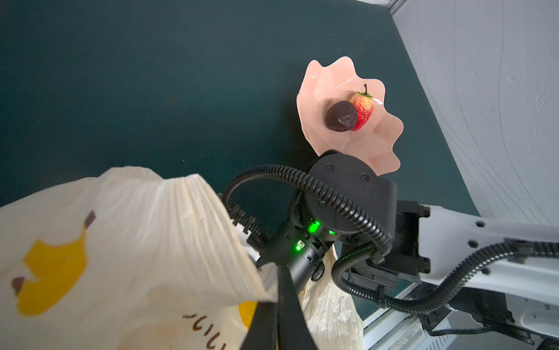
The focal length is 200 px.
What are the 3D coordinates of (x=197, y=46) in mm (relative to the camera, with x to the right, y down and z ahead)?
(-145, -211, 354)

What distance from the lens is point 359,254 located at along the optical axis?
15.6cm

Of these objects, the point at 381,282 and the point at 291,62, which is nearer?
the point at 381,282

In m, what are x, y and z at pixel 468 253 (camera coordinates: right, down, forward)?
(0.154, 0.062, 0.157)

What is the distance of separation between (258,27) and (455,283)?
1.607 feet

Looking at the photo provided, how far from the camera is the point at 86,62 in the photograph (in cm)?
28.2

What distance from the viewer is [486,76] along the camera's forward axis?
1.687ft

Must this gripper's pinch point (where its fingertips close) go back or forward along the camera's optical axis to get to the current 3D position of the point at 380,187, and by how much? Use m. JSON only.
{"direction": "forward", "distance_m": 0.057}

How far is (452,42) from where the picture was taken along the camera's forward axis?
554 millimetres

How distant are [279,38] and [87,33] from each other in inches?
13.09

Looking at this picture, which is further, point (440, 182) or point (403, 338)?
point (440, 182)

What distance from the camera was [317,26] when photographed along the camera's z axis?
49.1 cm

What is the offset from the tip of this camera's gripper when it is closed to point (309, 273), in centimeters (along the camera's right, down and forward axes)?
(3.2, 4.5, 9.9)

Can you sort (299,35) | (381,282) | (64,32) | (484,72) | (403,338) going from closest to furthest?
1. (381,282)
2. (64,32)
3. (403,338)
4. (299,35)
5. (484,72)

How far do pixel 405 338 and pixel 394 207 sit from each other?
375 mm

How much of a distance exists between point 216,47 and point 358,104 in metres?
0.29

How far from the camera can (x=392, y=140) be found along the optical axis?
0.40m

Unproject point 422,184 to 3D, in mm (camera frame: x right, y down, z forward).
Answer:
(365, 32, 490)

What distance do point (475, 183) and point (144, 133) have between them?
826 mm

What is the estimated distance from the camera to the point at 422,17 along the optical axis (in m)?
0.60

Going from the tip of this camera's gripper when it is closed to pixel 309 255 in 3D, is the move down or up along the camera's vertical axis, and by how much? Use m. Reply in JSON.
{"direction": "down", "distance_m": 0.028}

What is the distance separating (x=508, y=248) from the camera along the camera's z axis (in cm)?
13.9

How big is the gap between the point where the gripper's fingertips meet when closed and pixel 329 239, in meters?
0.10

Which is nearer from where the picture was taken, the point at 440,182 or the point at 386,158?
the point at 386,158

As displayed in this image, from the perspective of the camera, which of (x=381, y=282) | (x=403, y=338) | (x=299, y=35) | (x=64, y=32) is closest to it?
(x=381, y=282)

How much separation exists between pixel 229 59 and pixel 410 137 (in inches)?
18.99

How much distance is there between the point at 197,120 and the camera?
1.053ft
